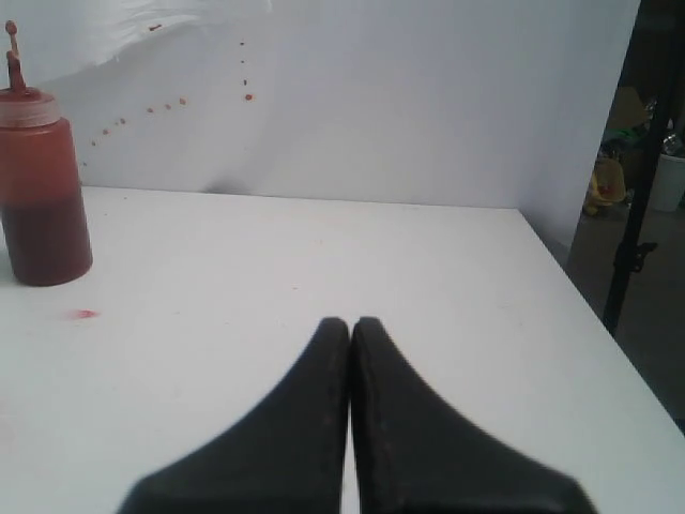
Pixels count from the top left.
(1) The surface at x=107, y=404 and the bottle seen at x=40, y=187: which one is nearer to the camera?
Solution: The nearer one is the surface at x=107, y=404.
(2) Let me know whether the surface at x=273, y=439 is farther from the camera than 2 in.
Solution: yes
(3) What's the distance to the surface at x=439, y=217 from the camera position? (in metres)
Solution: About 0.709 m from the camera.
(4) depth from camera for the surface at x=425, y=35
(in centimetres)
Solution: I'd estimate 63.3 cm.
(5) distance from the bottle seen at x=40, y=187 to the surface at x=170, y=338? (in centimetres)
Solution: Around 17.7 cm.
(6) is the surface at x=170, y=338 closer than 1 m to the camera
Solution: yes
